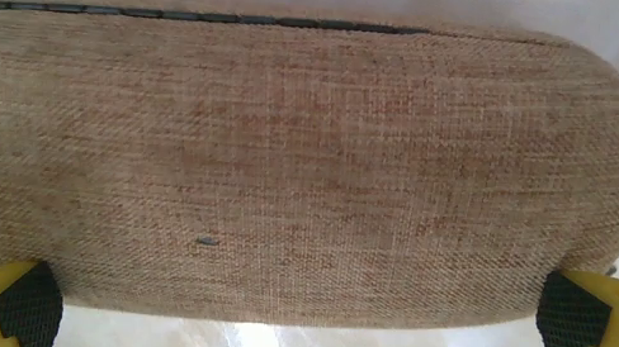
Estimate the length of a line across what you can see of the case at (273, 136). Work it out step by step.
Actual span ≈ 5.9 cm
Opposite edges: (257, 320), (284, 16)
Span in pixels = √((284 - 257)² + (320 - 16)²) = 305 px
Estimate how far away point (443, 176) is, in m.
0.081
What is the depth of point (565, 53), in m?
0.088
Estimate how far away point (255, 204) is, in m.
0.083
